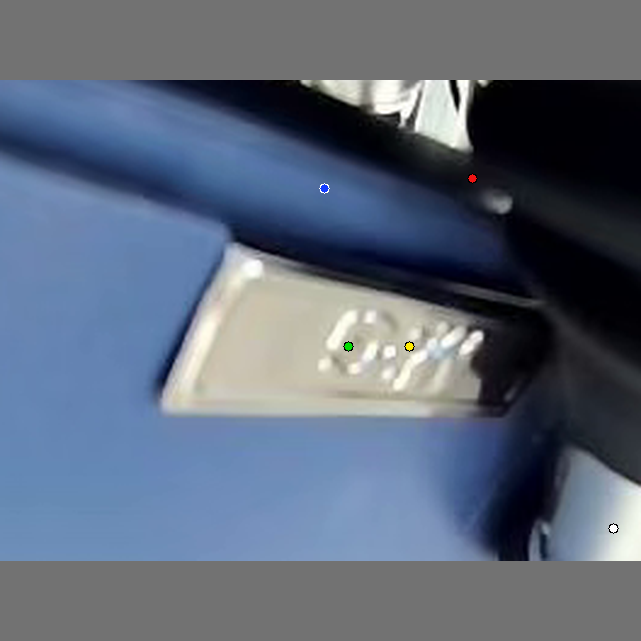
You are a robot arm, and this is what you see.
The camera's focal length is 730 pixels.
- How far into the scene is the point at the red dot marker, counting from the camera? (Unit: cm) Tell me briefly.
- Approximately 7.9 cm.
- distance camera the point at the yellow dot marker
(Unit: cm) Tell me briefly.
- I'd say 7.6 cm.
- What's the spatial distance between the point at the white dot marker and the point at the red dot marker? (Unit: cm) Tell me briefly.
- 4.5 cm or so.
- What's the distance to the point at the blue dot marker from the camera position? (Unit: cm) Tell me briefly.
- The depth is 6.7 cm.
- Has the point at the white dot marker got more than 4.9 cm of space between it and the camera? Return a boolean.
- true
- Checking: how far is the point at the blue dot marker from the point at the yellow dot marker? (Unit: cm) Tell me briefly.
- That's roughly 1.9 cm.
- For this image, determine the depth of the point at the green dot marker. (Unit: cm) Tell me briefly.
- That's 7.2 cm.
